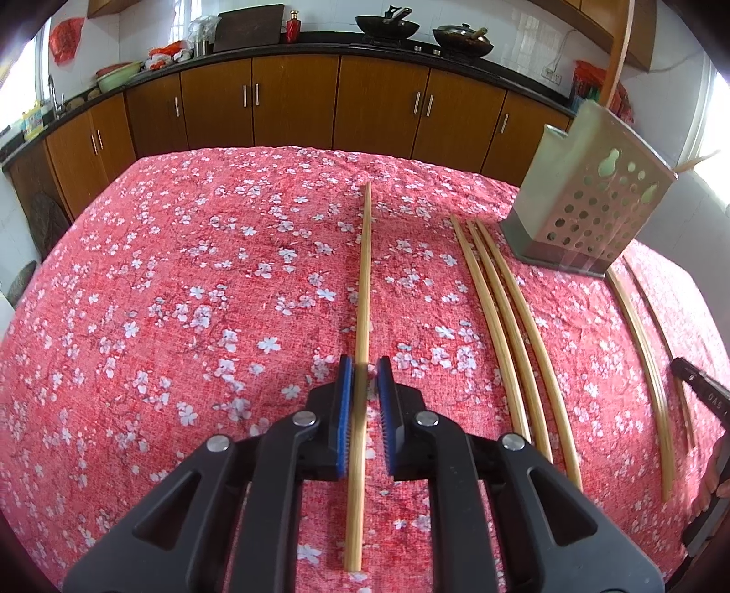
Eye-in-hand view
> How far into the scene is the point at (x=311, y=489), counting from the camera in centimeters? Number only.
9.3
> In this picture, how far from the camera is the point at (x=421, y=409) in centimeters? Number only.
8.0
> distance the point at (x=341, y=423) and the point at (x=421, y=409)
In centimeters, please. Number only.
2.6
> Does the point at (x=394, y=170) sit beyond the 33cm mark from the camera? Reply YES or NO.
NO
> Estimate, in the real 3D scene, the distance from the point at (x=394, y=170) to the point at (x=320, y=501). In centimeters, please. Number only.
27.8
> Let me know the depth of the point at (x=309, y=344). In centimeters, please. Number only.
13.6
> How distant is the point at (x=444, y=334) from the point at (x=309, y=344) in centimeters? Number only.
7.3
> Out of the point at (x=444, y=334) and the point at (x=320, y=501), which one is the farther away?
point at (x=444, y=334)
